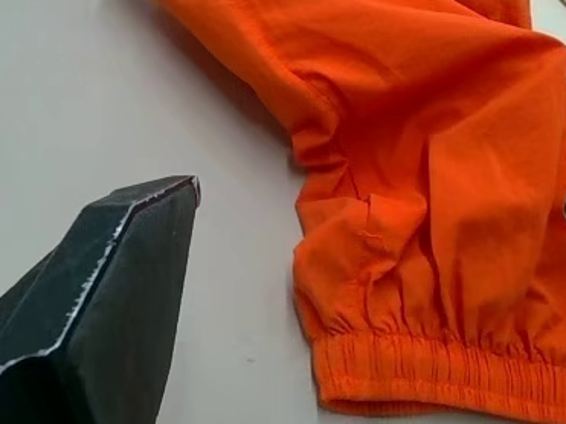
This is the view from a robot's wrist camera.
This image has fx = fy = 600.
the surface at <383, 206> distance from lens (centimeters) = 21.9
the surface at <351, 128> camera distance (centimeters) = 24.6
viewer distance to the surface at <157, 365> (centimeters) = 8.3
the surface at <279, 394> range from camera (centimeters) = 19.8
